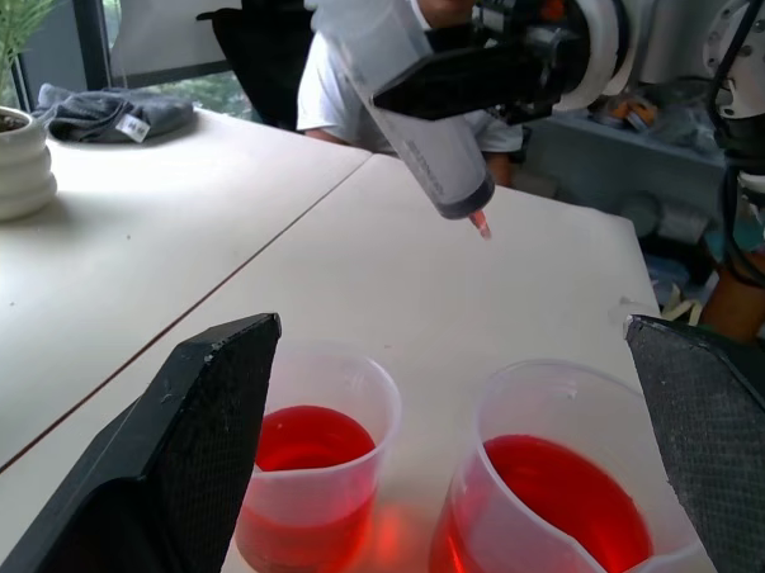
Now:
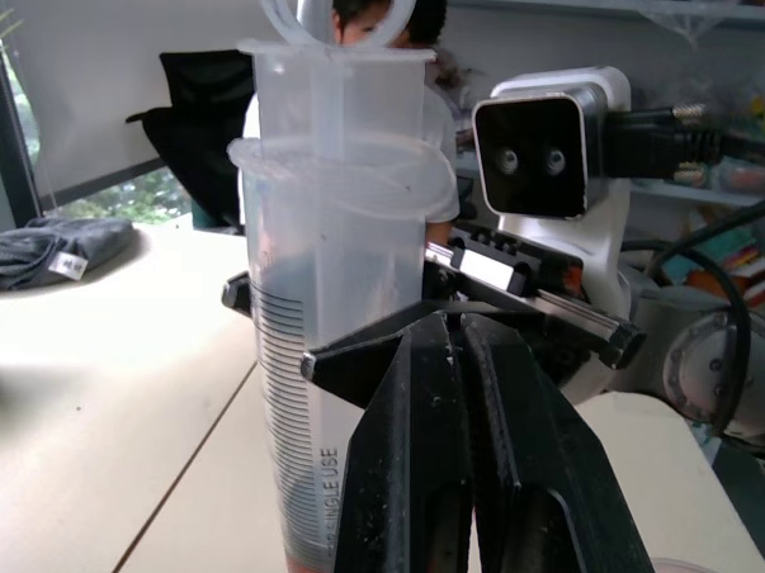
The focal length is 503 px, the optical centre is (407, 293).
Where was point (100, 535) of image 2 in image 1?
[136, 323]
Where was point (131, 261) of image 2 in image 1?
[189, 137]
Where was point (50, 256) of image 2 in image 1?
[117, 116]
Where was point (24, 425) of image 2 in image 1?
[83, 240]
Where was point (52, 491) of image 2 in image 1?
[101, 288]
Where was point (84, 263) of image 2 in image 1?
[146, 128]
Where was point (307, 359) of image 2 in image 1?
moved
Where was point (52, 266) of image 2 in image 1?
[119, 126]
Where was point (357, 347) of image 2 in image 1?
moved
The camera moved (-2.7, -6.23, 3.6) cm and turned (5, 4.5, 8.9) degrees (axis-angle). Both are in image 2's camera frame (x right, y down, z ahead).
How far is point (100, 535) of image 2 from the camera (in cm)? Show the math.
Same point in image 1: (136, 323)
Lens distortion: small
Without the rotation = (136, 323) rotated by (-5, -4.5, -8.9) degrees = (91, 417)
Disparity in y = 417 - 535 = -118 px
Pixels from centre = 417 - 293 = 124 px
Depth = (focal length × move down - pixels from centre × move ahead) / disparity = (503 × (-6.23) - 124 × 3.6) / (-118) = (-3133.69 - 446.4) / (-118) = -3580.09 / (-118) = 30.3 cm
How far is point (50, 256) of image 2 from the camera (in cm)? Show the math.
Same point in image 1: (117, 116)
Lens distortion: too large to triangulate
Depth by eye ≈ 56.3 cm
